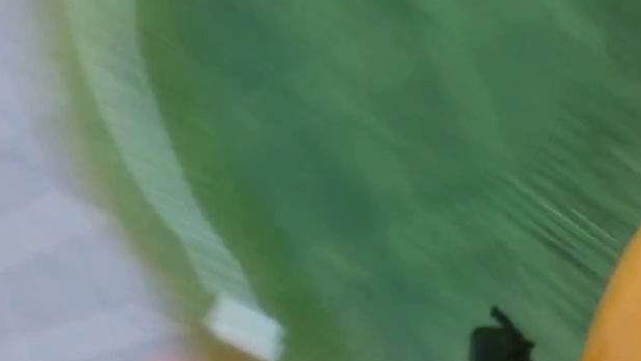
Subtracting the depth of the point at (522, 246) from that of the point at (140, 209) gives 6.6 cm.
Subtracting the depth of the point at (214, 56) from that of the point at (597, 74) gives -8.8 cm.
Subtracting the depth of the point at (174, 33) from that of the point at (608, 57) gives -9.2 cm.
